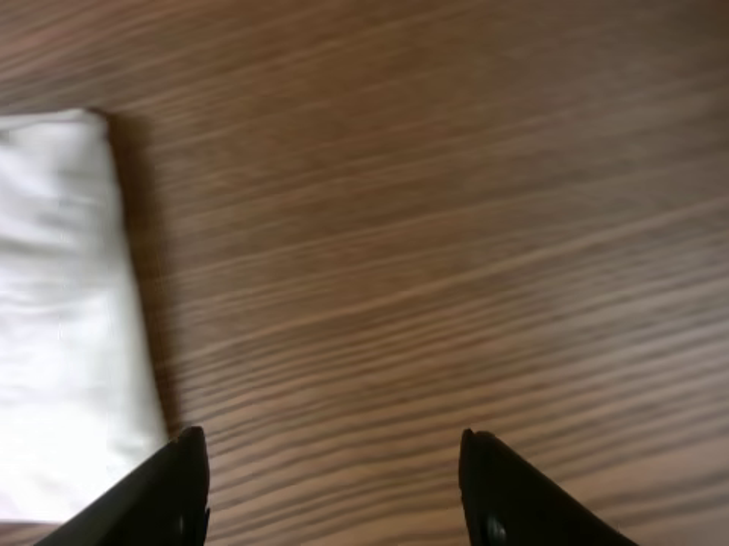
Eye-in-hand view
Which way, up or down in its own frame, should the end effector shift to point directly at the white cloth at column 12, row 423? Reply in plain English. In the tool frame, the vertical direction toward the white cloth at column 12, row 423 is down.
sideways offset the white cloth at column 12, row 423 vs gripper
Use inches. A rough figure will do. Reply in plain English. I need to move sideways to line up with the white cloth at column 12, row 423, and the move is 6 in left.
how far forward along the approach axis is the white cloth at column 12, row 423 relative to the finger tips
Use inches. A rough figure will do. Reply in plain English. In the pointing direction, the distance still to close between the jaws and the white cloth at column 12, row 423 is 3 in.
